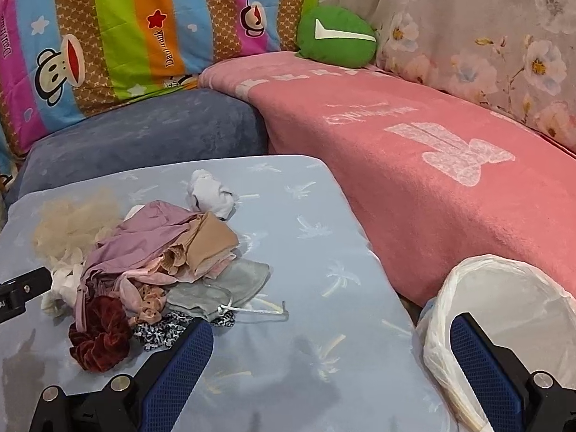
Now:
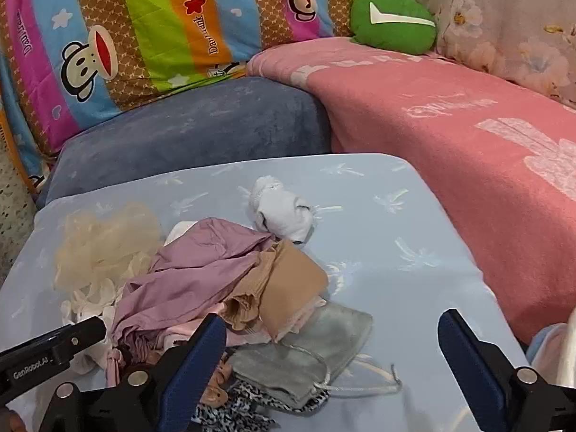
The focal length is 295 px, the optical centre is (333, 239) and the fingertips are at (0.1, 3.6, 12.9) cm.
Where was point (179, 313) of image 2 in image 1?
[131, 263]
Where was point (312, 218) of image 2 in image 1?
[234, 202]
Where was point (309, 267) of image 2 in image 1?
[224, 230]
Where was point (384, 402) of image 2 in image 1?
[275, 327]
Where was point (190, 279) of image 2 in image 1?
[140, 238]
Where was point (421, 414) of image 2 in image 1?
[302, 336]
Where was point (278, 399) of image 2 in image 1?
[195, 317]
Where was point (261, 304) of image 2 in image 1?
[187, 252]
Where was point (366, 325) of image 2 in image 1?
[264, 272]
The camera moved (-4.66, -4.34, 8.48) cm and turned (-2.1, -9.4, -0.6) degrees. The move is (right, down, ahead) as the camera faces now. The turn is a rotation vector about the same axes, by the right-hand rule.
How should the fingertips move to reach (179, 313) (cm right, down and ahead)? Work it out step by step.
Match in image 1: (131, 263)
Lens distortion: too large to triangulate
Estimated depth ≈ 18.9 cm
Right of the camera ≈ -11.2 cm
Down from the camera ≈ 5.4 cm
From the fingertips = (right, down, depth) − fingertips = (-11.2, 5.4, 18.9) − (0.1, 3.6, 12.9) = (-11.3, 1.8, 6.0) cm
Would closing now pinch that exact spot? no
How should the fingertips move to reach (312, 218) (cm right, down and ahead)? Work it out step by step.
Match in image 1: (234, 202)
Lens distortion: too large to triangulate
Estimated depth ≈ 29.4 cm
Right of the camera = (x − centre x) × depth ÷ focal length = (312 − 333) × 29.4 ÷ 295 = -2.1 cm
Down from the camera = (y − centre y) × depth ÷ focal length = (218 − 239) × 29.4 ÷ 295 = -2.1 cm
From the fingertips = (right, down, depth) − fingertips = (-2.1, -2.1, 29.4) − (0.1, 3.6, 12.9) = (-2.2, -5.7, 16.5) cm
Would closing now pinch that exact spot? no
